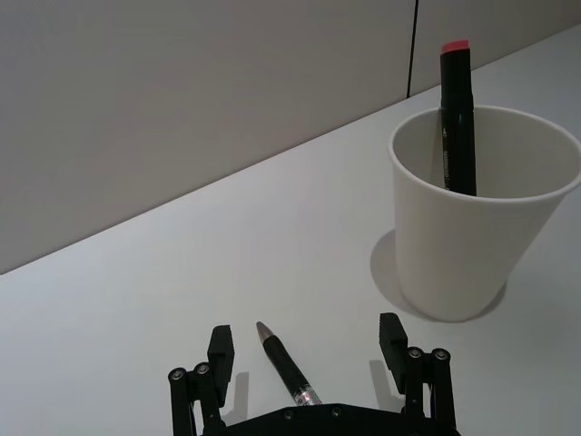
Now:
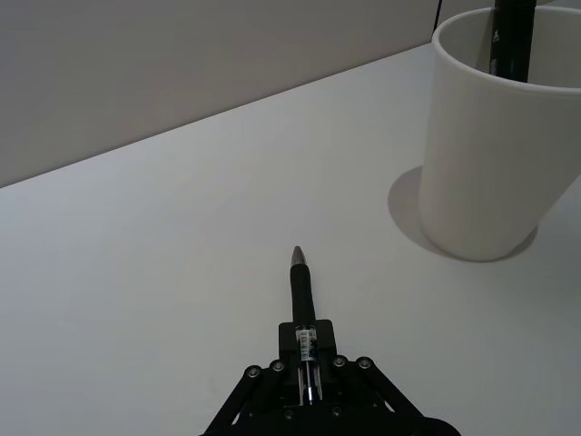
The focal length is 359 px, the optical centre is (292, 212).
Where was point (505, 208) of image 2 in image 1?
[465, 281]
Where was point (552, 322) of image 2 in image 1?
[521, 378]
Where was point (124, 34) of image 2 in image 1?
[128, 126]
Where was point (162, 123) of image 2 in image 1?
[165, 196]
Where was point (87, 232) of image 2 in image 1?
[100, 310]
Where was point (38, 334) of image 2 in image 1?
[59, 414]
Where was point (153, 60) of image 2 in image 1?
[154, 144]
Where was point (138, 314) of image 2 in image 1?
[148, 389]
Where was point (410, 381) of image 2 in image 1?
out of view
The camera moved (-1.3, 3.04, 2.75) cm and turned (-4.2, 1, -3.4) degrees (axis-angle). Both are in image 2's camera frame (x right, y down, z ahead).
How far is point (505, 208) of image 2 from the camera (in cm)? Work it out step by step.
Match in image 1: (465, 281)
Lens distortion: small
Without the rotation = (465, 281) rotated by (4.2, -1, 3.4) degrees = (452, 263)
Parallax in y = 263 − 208 = 55 px
Pixels from centre = 263 − 212 = 51 px
Depth = (focal length × move down − pixels from centre × move ahead) ÷ parallax = (359 × 3.04 − 51 × 2.75) ÷ 55 = (1091.36 − 140.25) ÷ 55 = 951.11 ÷ 55 = 17.3 cm
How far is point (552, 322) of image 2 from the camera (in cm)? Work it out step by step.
Match in image 1: (521, 378)
Lens distortion: small
Without the rotation = (521, 378) rotated by (4.2, -1, 3.4) degrees = (496, 358)
Parallax in x = 496 − 552 = -56 px
Pixels from centre = 496 − 292 = 204 px
Depth = (focal length × move right − pixels from centre × move ahead) ÷ parallax = (359 × (-1.3) − 204 × 2.75) ÷ (-56) = (-466.7 − 561) ÷ (-56) = -1027.7 ÷ (-56) = 18.4 cm
